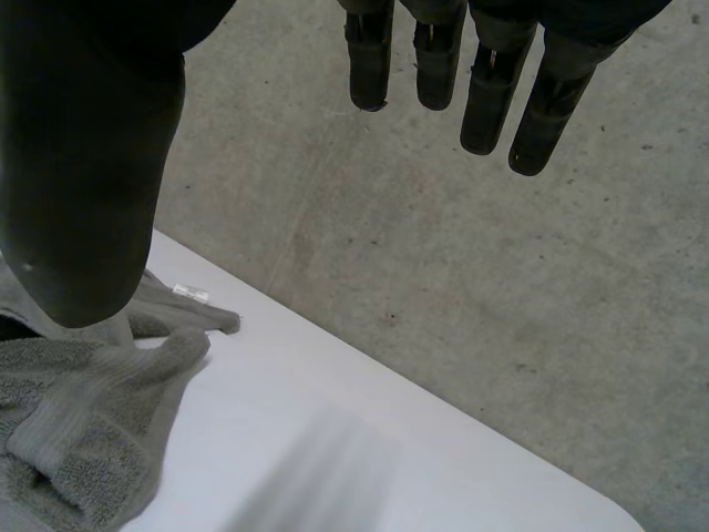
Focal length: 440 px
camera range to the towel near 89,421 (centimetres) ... 32.1
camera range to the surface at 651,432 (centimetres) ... 59.5
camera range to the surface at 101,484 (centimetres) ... 28.2
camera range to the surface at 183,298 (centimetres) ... 56.5
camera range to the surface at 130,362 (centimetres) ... 38.8
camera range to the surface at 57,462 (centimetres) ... 27.7
